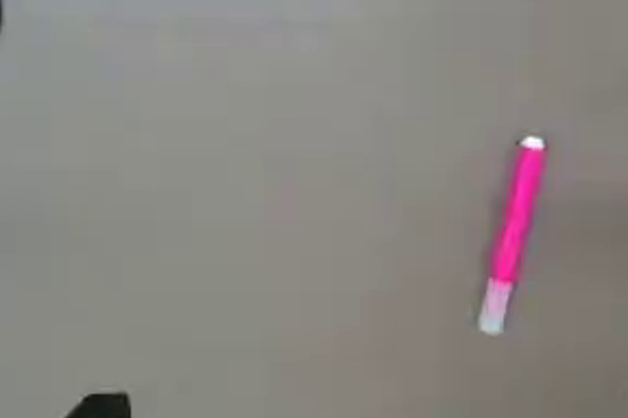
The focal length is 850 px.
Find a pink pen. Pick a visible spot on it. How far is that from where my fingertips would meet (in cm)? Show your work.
Where the fingertips would meet: pixel (386, 410), depth ≈ 15.6 cm
Pink pen: pixel (513, 234), depth ≈ 54.5 cm
Ahead = object depth - fingertip depth = 54.5 - 15.6 = 38.9 cm
Right of the fingertips ≈ 6.1 cm
Down from the fingertips ≈ 1.2 cm
Straight-line distance = sqrt(ahead^2 + right^2 + down^2) = sqrt(38.9^2 + 6.1^2 + 1.2^2) = 39.4 cm
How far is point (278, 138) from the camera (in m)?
0.556
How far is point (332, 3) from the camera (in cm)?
54.2
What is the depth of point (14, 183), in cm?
57.2
